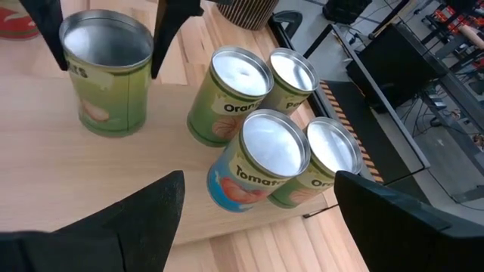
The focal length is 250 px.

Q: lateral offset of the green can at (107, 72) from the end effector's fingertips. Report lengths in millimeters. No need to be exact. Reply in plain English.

That's 112 millimeters to the left.

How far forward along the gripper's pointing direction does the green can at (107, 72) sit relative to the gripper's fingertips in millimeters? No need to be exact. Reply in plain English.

Around 95 millimeters to go.

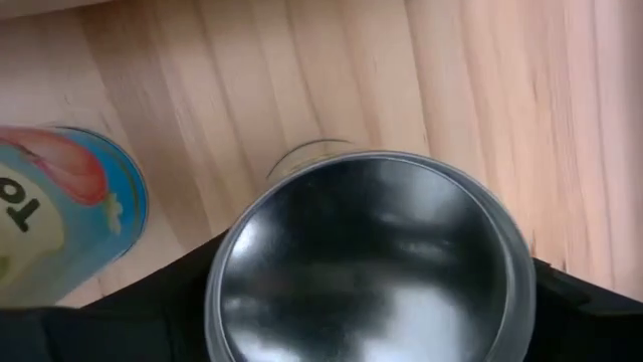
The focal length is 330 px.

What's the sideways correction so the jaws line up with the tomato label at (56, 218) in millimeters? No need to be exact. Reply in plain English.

From here, 85 millimeters to the left.

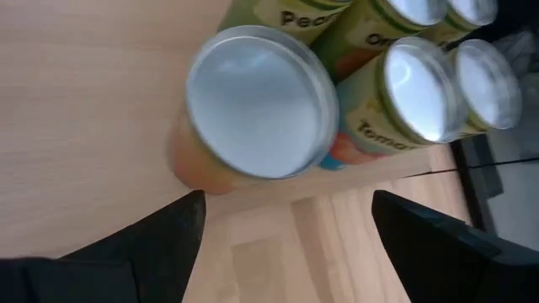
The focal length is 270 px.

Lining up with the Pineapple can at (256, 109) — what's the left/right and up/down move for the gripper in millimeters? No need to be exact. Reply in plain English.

Roughly 15 millimeters to the left and 33 millimeters up.

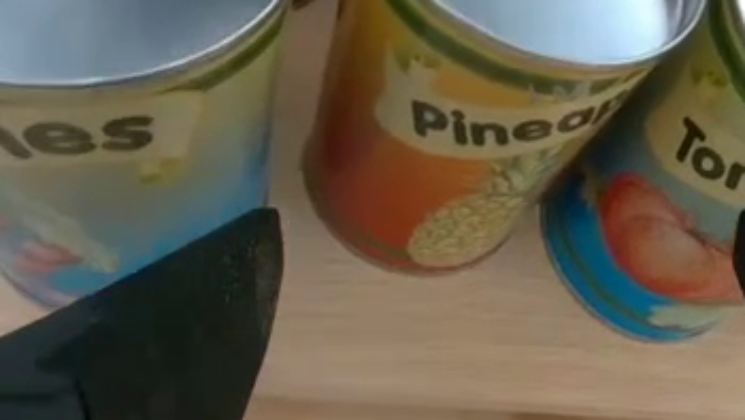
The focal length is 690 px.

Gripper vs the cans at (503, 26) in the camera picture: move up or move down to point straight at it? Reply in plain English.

I'd say up.

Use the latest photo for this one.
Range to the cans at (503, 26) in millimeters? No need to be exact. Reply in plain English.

About 112 millimeters.

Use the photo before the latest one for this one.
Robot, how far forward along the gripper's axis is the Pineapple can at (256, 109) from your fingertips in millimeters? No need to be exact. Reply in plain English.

That'd be 14 millimeters.

